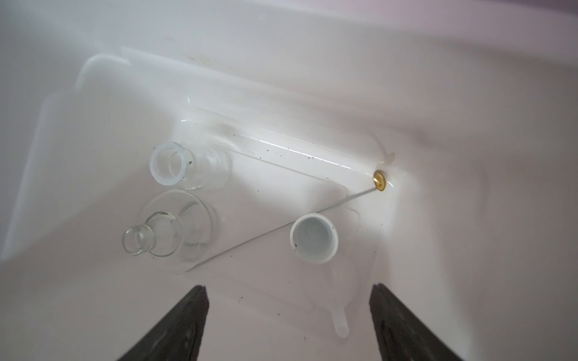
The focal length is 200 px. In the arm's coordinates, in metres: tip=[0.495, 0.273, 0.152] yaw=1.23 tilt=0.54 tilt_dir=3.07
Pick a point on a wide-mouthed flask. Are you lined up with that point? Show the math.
Wide-mouthed flask: at (187, 165)
Going straight down, the gripper lands at: (303, 235)
Gap right in the image ≈ -0.091 m
Gap up in the image ≈ 0.065 m
Image right, in the arm's axes = (cos(yaw), sin(yaw)) = (cos(1.23), sin(1.23)) = (0.334, 0.942)
Image up, in the arm's axes = (-sin(yaw), cos(yaw)) = (-0.942, 0.334)
Move = gap right · image right + gap up · image up = -0.091 · (0.334, 0.942) + 0.065 · (-0.942, 0.334) = (-0.092, -0.064) m
New position = tip + move = (0.495, 0.273) + (-0.092, -0.064) = (0.403, 0.209) m
Distance to move = √((-0.092)² + (-0.064)²) = 0.112 m
Lined up (within 0.02 m)? 0.112 ≥ 0.02, so no
